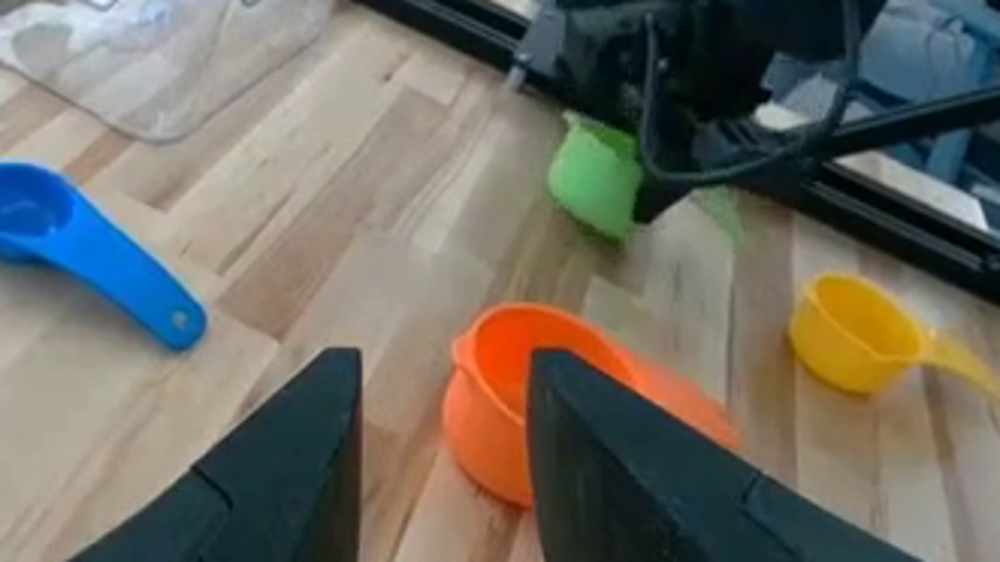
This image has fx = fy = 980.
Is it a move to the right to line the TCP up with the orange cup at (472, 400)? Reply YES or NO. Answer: YES
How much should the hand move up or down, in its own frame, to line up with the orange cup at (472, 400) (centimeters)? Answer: down 16.1 cm
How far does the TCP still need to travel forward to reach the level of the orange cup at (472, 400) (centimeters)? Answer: 27.7 cm
